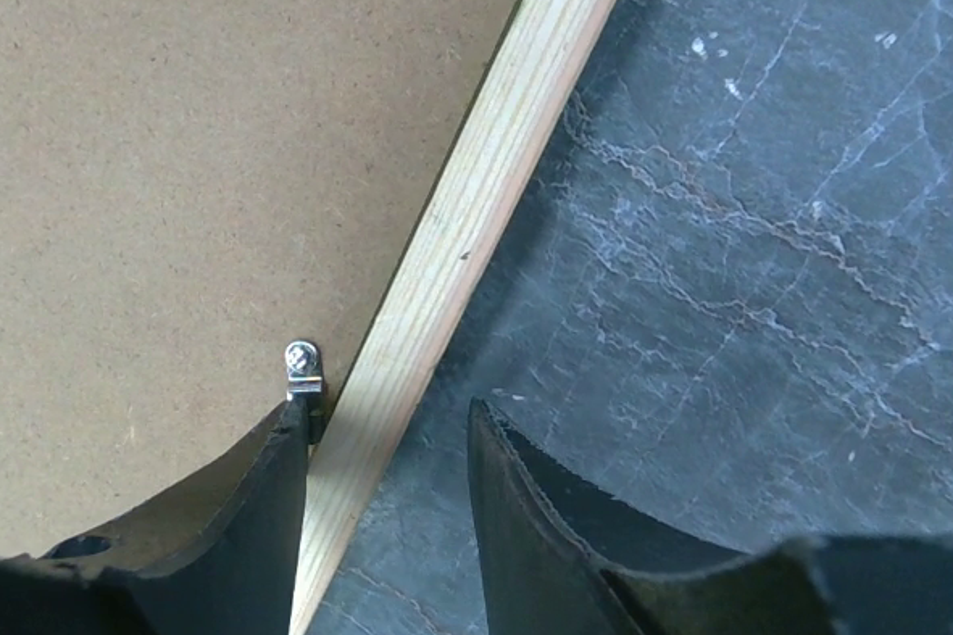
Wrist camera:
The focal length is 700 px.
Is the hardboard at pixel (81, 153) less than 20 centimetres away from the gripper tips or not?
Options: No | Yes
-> Yes
